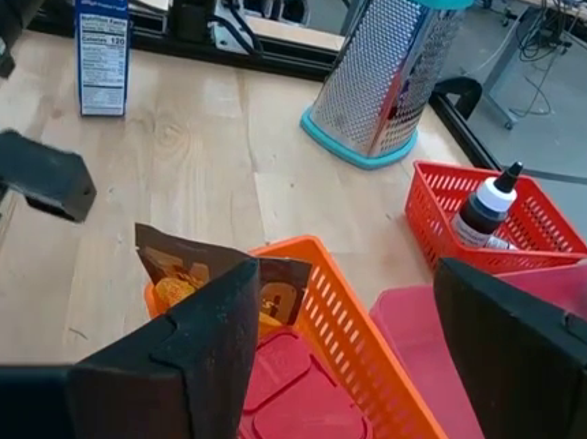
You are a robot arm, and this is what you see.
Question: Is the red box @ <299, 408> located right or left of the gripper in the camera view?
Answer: left

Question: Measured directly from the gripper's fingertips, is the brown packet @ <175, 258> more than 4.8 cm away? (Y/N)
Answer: Y

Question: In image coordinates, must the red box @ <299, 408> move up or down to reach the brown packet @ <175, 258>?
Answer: up

